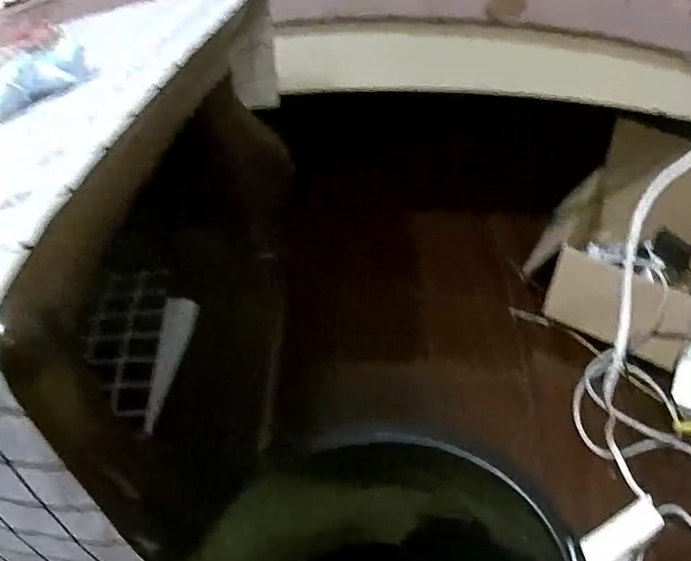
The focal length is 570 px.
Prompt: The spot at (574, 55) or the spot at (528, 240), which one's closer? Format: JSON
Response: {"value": "spot at (574, 55)"}

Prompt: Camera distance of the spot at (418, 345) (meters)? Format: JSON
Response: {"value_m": 0.74}

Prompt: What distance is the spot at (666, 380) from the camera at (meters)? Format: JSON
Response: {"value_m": 0.66}

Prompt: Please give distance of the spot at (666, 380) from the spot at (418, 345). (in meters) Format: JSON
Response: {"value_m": 0.34}

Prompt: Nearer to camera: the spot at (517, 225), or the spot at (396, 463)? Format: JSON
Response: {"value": "spot at (396, 463)"}

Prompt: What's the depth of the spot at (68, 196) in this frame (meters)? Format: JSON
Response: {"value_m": 0.22}

